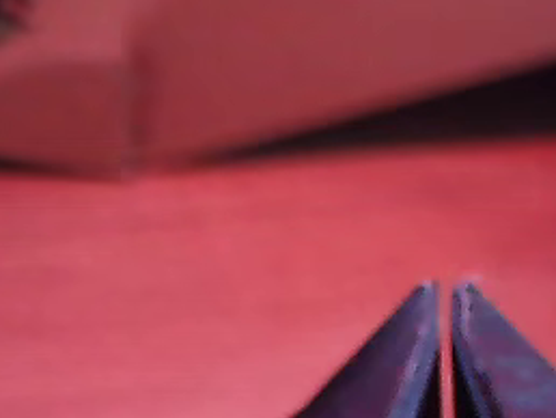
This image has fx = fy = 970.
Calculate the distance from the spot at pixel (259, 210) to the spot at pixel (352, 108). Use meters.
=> 0.048 meters
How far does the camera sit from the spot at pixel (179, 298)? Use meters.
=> 0.314 meters
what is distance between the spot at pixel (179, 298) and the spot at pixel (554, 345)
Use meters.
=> 0.116 meters
